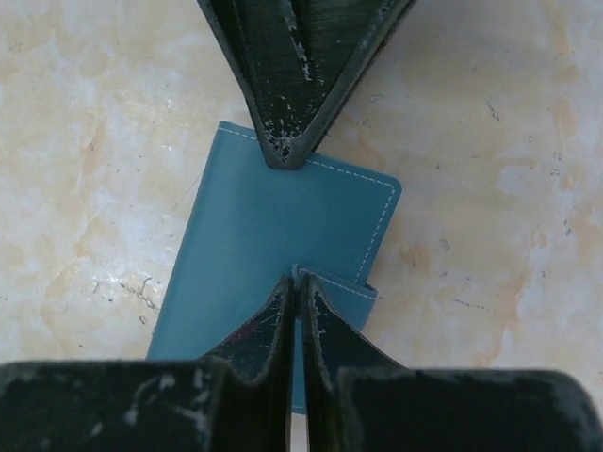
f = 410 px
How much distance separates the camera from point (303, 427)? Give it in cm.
18.9cm

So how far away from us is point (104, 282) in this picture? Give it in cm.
17.7cm

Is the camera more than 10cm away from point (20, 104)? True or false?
true

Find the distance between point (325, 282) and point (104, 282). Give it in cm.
9.7cm

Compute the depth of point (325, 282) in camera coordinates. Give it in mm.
155mm

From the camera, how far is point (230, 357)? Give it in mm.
77mm

